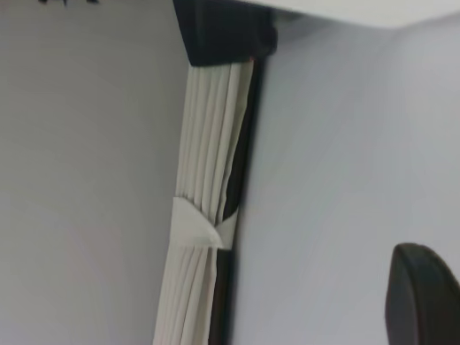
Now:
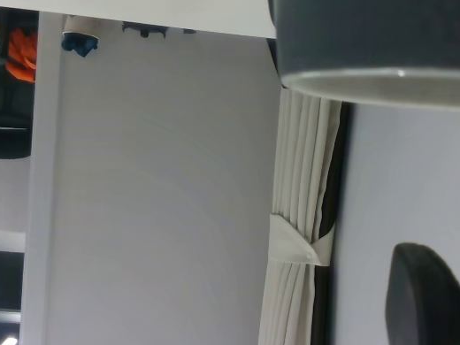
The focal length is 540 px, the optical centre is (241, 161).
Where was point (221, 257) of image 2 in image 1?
[118, 243]
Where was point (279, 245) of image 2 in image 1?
[181, 228]
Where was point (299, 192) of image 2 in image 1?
[204, 174]
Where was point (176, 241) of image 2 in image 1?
[70, 225]
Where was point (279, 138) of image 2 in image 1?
[186, 119]
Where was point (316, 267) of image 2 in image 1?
[218, 250]
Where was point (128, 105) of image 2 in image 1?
[21, 77]
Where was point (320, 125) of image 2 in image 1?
[228, 106]
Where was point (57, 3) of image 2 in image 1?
out of view
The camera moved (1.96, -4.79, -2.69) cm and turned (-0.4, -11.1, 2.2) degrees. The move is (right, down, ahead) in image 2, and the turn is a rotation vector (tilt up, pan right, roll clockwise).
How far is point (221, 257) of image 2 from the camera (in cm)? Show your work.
In image 1: (118, 243)
Lens distortion: small
Without the rotation = (118, 243) rotated by (0.4, 11.1, -2.2) degrees = (228, 240)
Parallax in y = 240 - 257 = -17 px
Pixels from centre = 240 - 161 = 79 px
Depth = (focal length * move down - pixels from centre * move ahead) / parallax = (540 * (-4.79) - 79 * (-2.69)) / (-17) = (-2586.6 - (-212.51)) / (-17) = -2374.09 / (-17) = 139.7 cm
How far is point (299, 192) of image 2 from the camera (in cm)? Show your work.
In image 1: (204, 174)
Lens distortion: small
Without the rotation = (204, 174) rotated by (0.4, 11.1, -2.2) degrees = (309, 170)
Parallax in y = 170 - 192 = -22 px
Pixels from centre = 170 - 161 = 9 px
Depth = (focal length * move down - pixels from centre * move ahead) / parallax = (540 * (-4.79) - 9 * (-2.69)) / (-22) = (-2586.6 - (-24.21)) / (-22) = -2562.39 / (-22) = 116.5 cm
